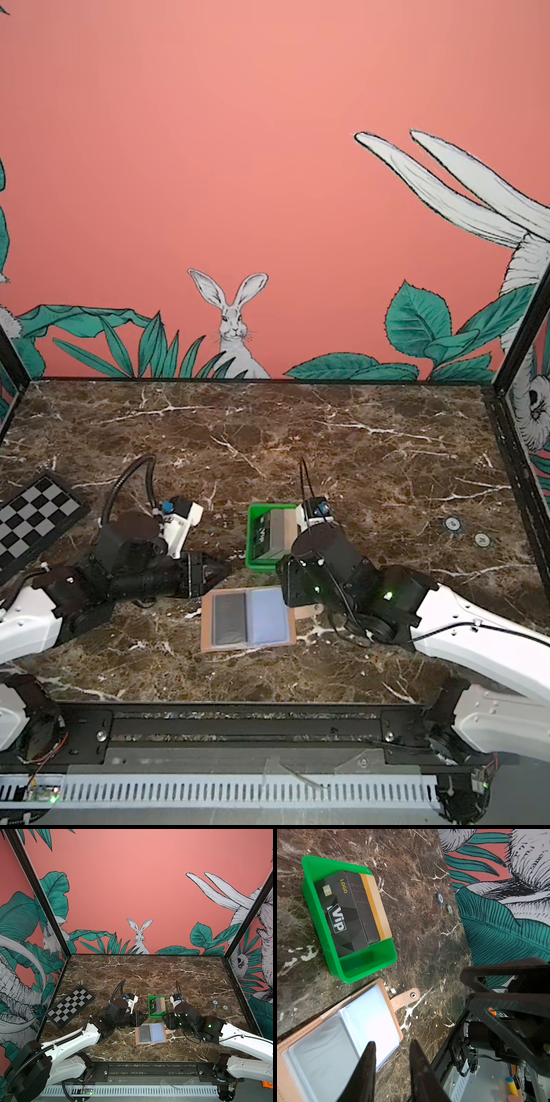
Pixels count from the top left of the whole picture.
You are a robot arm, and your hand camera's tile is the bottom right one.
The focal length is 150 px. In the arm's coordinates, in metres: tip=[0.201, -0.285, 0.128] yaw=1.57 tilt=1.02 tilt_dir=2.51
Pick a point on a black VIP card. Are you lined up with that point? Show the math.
Black VIP card: pixel (343, 919)
Going straight down, the gripper lands at: (322, 1033)
Offset right in the picture: about 0.000 m
Offset up in the picture: about 0.120 m
Picture right, in the arm's axes = (cos(yaw), sin(yaw)) = (cos(1.57), sin(1.57)) = (0.001, 1.000)
Picture up, in the arm's axes = (-sin(yaw), cos(yaw)) = (-1.000, 0.001)
Move = offset right * picture right + offset up * picture up = 0.000 * (0.001, 1.000) + 0.120 * (-1.000, 0.001) = (-0.120, 0.000) m
Goal = tip + move = (0.201, -0.285) + (-0.120, 0.000) = (0.081, -0.285) m
Distance to move = sqrt((-0.120)^2 + 0.000^2) = 0.120 m
Lined up (within 0.02 m)? 0.120 >= 0.02, so no
